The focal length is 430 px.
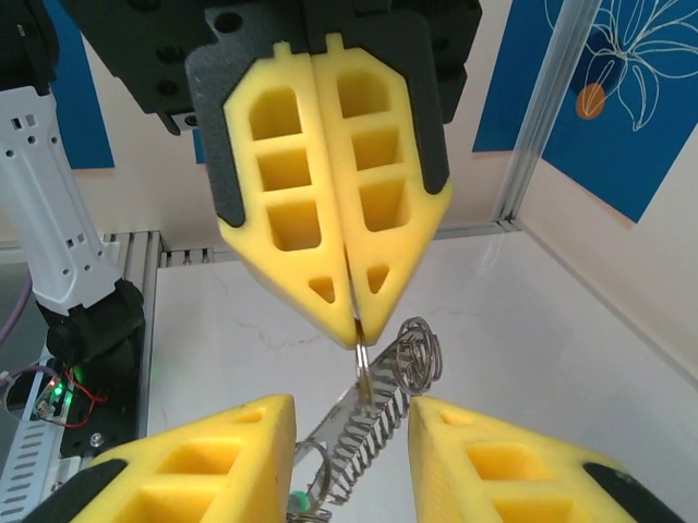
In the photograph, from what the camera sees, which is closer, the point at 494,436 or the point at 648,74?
the point at 494,436

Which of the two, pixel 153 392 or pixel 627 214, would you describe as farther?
pixel 627 214

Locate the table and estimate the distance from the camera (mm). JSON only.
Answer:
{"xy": [544, 327], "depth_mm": 656}

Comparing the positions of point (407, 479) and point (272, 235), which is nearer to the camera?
point (272, 235)

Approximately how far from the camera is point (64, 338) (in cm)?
40.6

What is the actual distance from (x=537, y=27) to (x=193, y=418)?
808mm

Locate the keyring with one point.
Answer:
(420,351)

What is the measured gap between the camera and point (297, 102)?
0.298 feet

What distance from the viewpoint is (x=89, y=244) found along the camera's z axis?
396 millimetres

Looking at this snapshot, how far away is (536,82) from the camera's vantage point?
0.797 meters

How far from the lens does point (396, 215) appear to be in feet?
0.327

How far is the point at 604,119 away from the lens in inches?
28.35

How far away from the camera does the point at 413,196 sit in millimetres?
92

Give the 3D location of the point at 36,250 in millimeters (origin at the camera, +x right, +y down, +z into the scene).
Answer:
(-270, -10, 369)

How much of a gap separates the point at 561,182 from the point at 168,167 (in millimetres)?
718

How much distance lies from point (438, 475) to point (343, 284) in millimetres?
40

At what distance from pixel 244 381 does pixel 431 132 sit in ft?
1.617

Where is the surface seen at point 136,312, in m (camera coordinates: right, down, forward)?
(-0.224, 0.054, 0.455)

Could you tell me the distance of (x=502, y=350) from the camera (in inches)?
24.02
